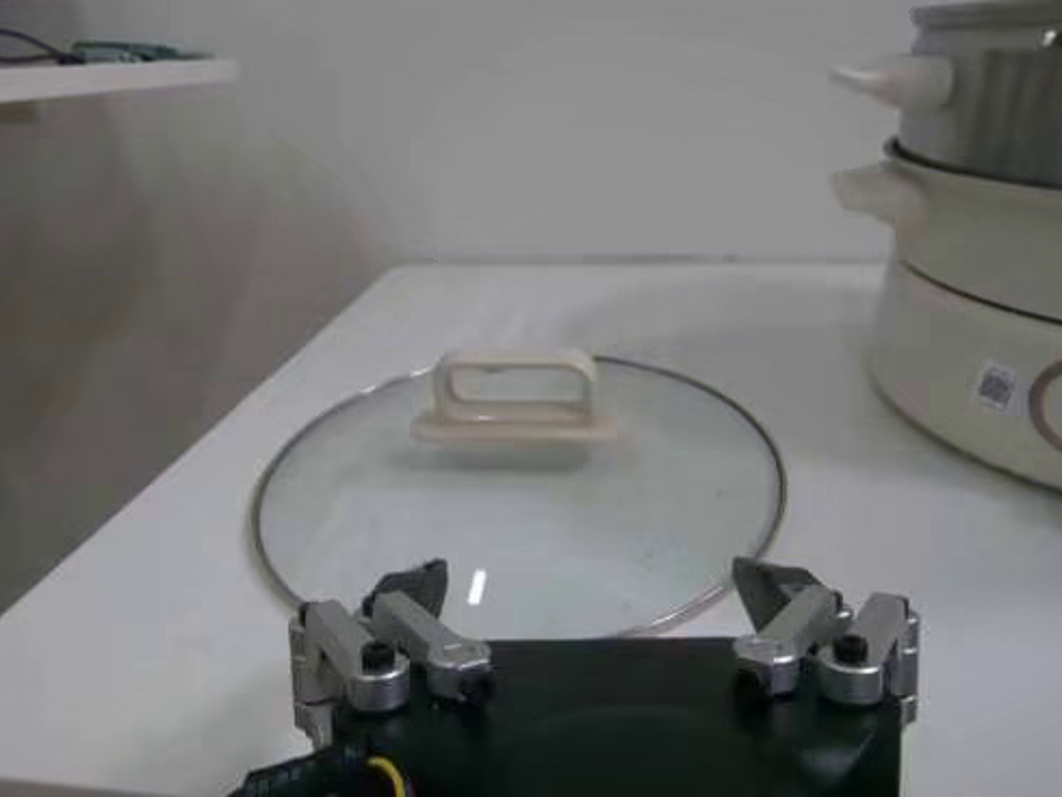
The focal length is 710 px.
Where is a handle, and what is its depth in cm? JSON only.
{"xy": [907, 81], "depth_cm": 35.5}
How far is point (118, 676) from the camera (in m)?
0.278
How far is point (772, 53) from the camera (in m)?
0.642
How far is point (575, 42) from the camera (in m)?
0.659
